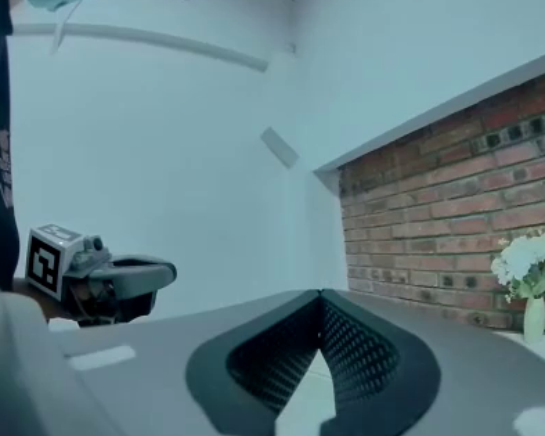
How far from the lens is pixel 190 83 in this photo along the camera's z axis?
968 mm

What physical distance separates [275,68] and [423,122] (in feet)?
2.886

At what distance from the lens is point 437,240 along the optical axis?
0.545 meters

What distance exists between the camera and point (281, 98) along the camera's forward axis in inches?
38.55

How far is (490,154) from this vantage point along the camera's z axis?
0.362 metres

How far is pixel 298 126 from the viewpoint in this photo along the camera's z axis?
98.6cm

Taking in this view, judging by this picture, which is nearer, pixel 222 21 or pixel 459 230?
pixel 459 230

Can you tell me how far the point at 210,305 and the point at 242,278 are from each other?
182 millimetres

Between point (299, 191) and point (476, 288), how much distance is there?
827mm

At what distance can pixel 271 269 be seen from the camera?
3.381ft

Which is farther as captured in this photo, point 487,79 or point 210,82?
point 210,82

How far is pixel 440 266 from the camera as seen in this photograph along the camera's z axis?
1.760 ft

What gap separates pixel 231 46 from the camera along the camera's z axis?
98.4 centimetres

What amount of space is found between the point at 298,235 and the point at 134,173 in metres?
0.800

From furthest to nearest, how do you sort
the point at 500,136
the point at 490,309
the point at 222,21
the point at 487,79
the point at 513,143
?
the point at 222,21, the point at 490,309, the point at 500,136, the point at 513,143, the point at 487,79

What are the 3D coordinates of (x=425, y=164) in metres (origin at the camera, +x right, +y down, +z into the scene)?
(0.519, -0.177, 0.570)

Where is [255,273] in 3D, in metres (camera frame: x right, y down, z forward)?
(-0.085, 0.262, 1.003)

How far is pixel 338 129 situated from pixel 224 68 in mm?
786

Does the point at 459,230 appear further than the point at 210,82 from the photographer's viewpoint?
No

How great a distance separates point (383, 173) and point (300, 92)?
0.671 m

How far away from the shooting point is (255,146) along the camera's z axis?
1.065 m

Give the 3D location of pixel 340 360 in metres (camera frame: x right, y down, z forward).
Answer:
(0.028, 0.066, 0.083)

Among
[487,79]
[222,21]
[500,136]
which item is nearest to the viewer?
[487,79]
